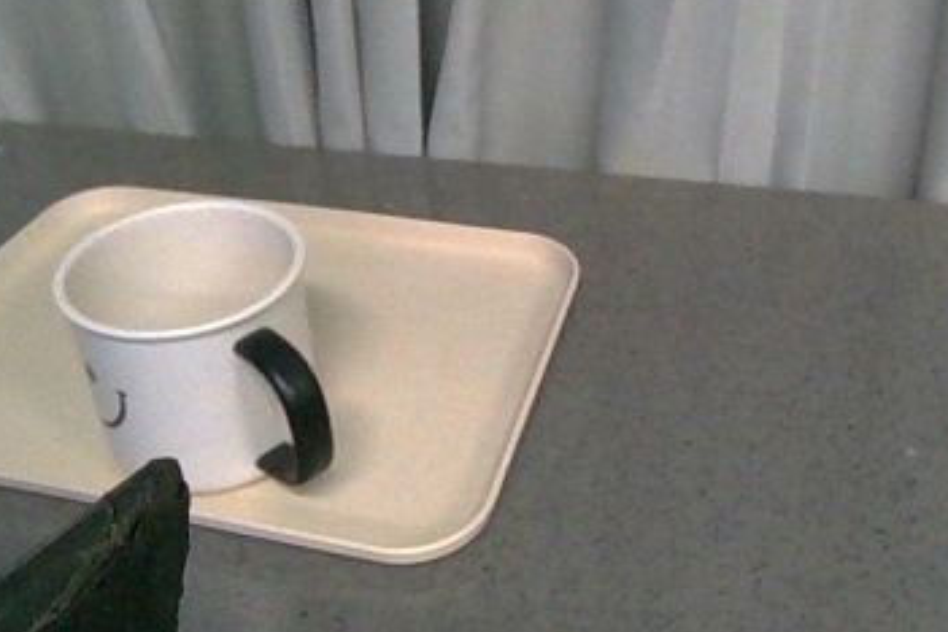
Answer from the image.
Check whether the width of the mug is under 20 centimetres. Answer yes or no.
Yes.
The mug: how long? I need it in cm.
11.9 centimetres.
The plate at column 438, row 379 to the mug at column 182, row 341, how far? I need it in cm.
14.1 centimetres.
From the camera, how far is the plate? I need it in cm.
49.7 centimetres.
